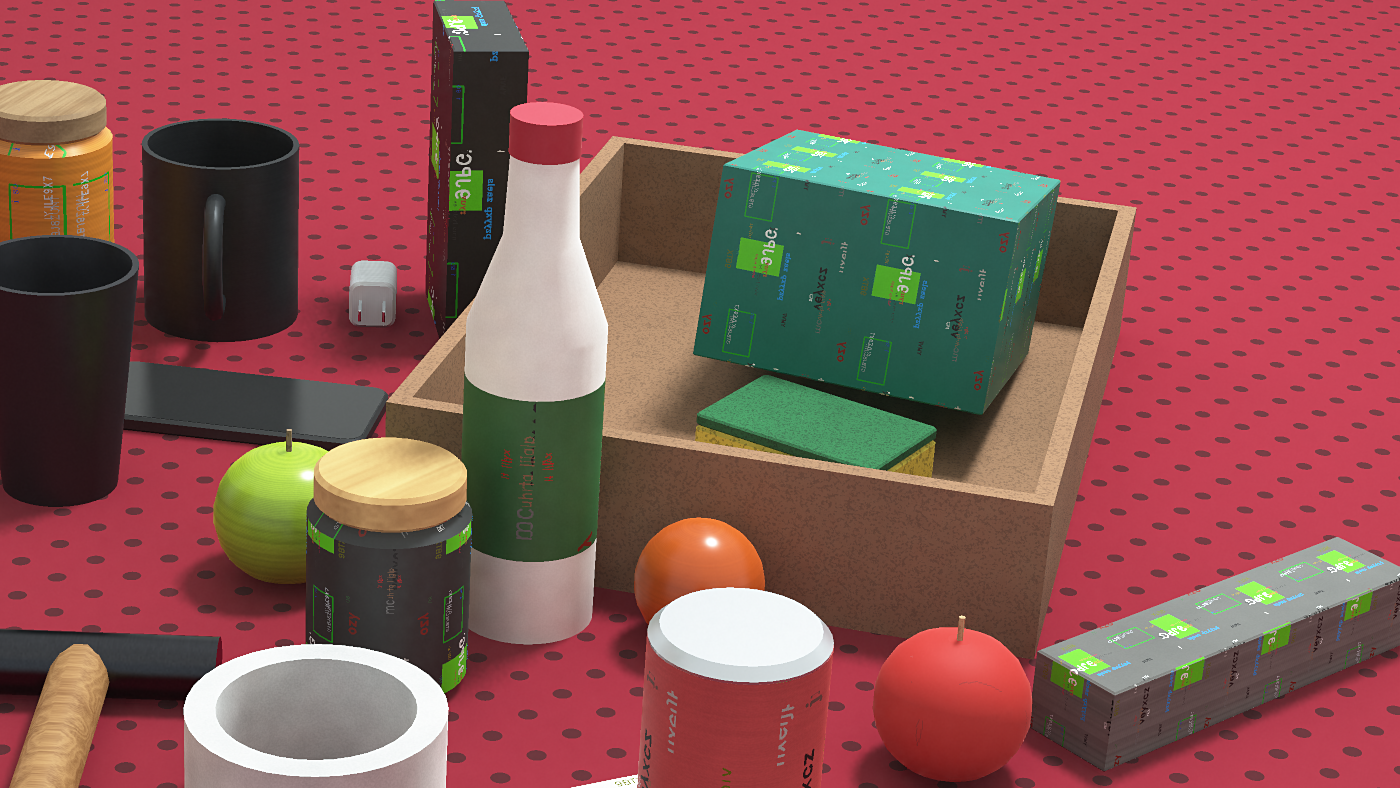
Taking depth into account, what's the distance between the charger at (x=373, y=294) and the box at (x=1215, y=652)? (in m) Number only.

0.55

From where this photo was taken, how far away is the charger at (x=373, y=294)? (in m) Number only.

1.54

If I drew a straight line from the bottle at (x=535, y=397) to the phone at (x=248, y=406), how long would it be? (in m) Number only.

0.28

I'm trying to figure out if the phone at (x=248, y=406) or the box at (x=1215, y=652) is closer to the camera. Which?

box

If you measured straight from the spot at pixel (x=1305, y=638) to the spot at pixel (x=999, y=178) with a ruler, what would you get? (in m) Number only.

0.37

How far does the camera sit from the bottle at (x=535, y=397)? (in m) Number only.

1.19

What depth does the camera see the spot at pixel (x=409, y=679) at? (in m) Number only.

1.11

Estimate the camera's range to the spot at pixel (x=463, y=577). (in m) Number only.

1.17

